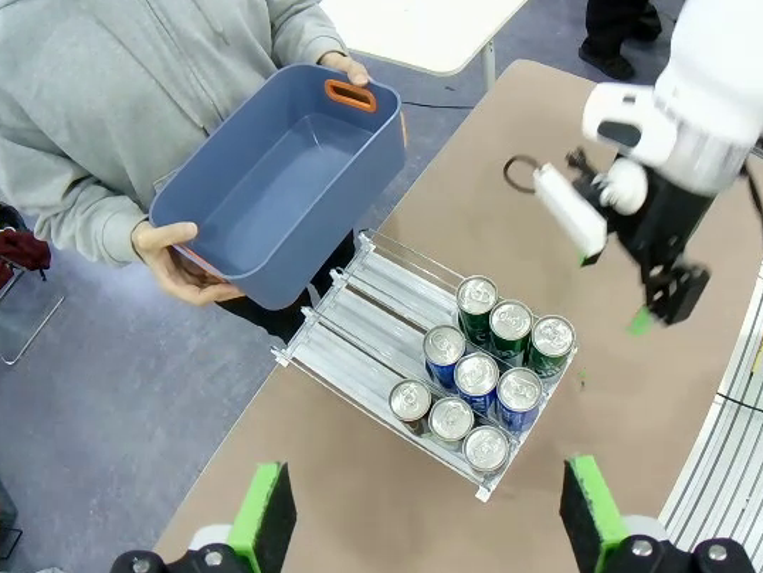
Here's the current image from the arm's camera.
Of right or left, which half of the picture contains the green can at (555, 334)?
=> right
If an object sitting exactly at the photo's centre swapped places with the green can at (555, 334), which way would the green can at (555, 334) move, right or left?
=> left
